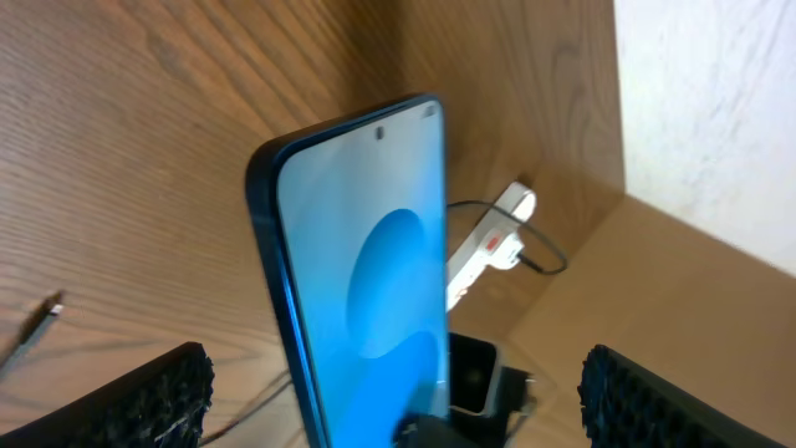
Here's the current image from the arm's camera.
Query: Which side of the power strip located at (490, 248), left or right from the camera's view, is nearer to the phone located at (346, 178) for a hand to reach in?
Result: left
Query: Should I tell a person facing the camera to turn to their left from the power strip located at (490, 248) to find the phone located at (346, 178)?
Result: no
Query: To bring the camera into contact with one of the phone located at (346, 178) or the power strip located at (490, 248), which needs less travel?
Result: the phone
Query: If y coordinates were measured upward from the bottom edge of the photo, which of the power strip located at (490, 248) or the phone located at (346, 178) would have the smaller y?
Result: the power strip
